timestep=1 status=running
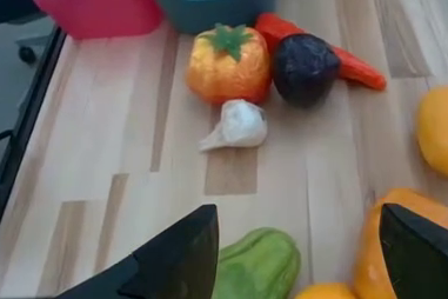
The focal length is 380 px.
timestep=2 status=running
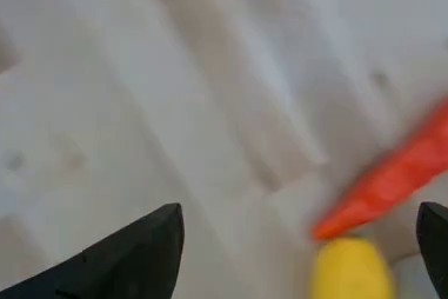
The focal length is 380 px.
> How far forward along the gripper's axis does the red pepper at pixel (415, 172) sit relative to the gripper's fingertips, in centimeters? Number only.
11.2
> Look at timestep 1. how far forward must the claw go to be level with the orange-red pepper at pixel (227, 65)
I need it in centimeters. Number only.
23.7
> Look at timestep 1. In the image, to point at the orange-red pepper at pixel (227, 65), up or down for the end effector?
up
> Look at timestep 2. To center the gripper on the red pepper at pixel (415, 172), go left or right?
right
